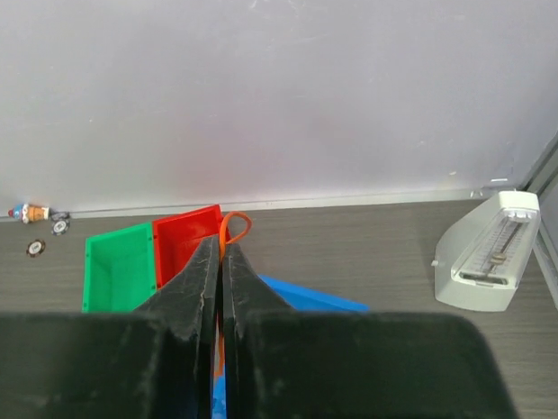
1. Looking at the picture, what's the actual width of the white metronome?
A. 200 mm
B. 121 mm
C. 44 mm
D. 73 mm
B
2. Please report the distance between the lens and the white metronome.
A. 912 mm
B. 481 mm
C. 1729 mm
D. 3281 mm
B
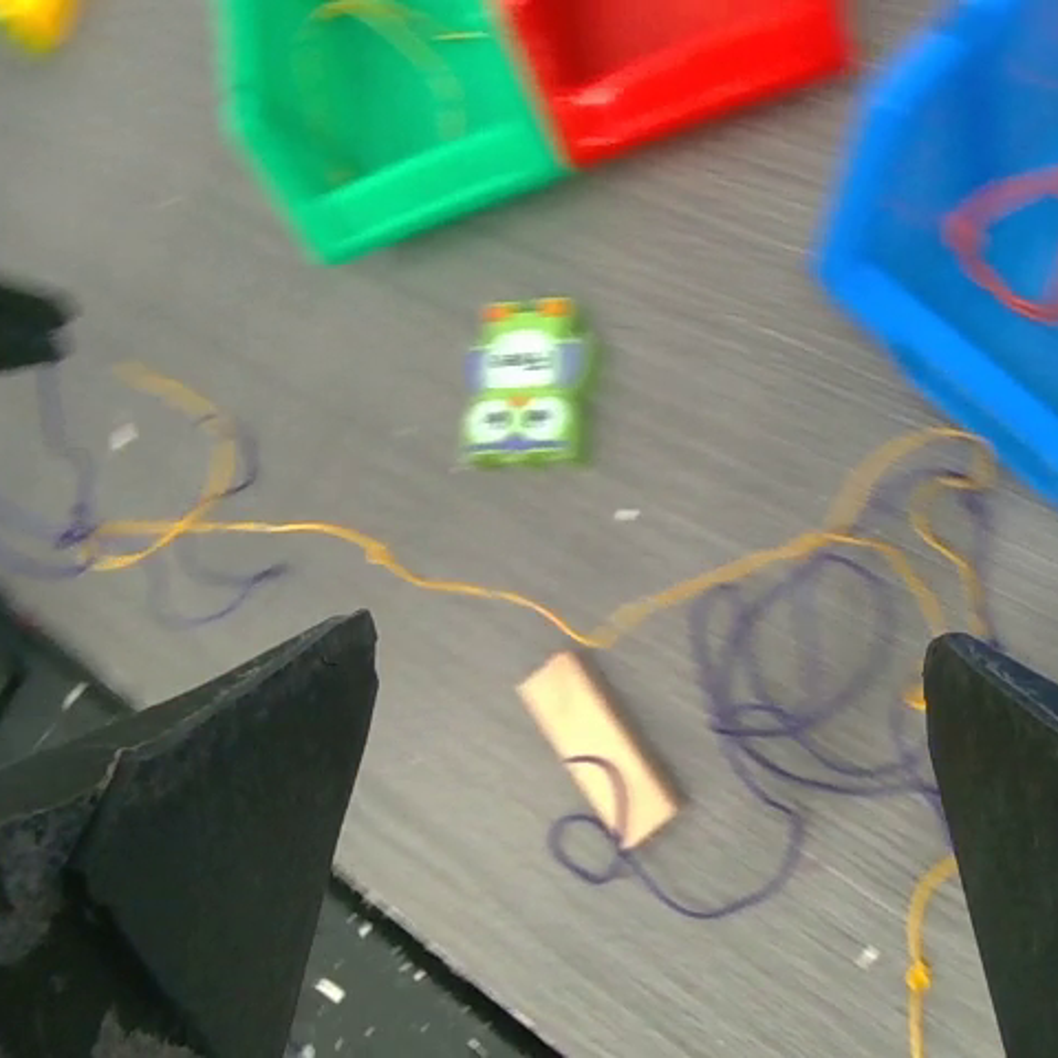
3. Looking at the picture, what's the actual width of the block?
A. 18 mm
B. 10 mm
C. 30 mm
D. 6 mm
C
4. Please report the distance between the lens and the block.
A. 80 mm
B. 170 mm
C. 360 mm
C
